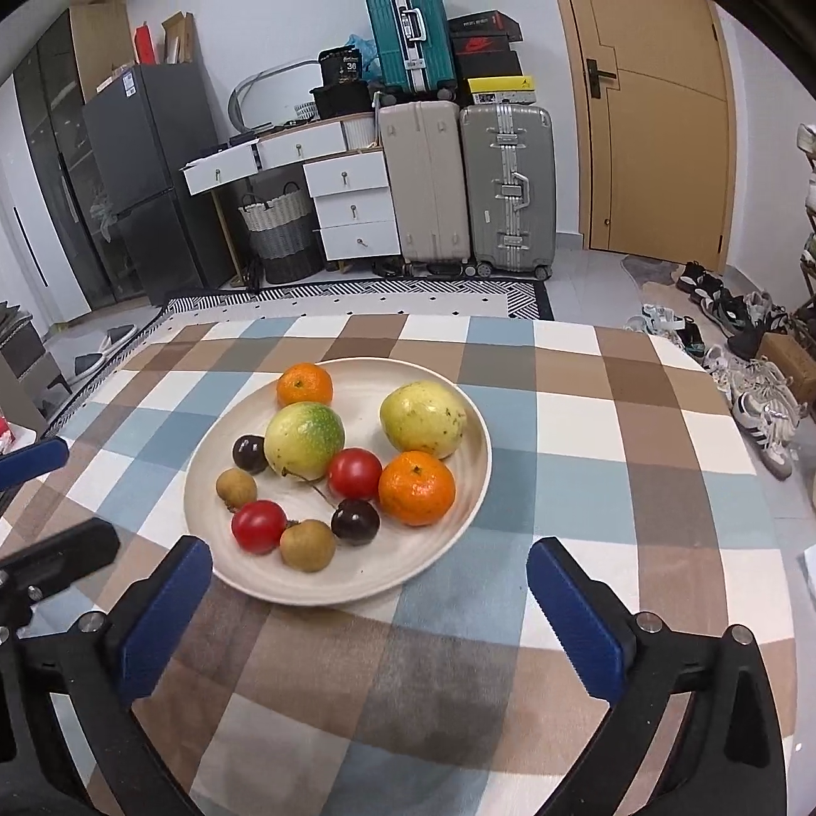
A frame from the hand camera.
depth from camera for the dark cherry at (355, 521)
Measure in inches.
Roughly 9.2 inches from the viewpoint.
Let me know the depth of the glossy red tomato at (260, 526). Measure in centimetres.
I'd estimate 23.9 centimetres.
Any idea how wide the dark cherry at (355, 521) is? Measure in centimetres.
About 3.0 centimetres.
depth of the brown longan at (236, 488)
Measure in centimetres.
Roughly 26.5 centimetres from the viewpoint.
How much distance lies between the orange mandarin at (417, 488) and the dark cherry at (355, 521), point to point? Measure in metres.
Close to 0.043 metres.
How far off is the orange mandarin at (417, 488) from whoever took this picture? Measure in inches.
9.1 inches from the camera.
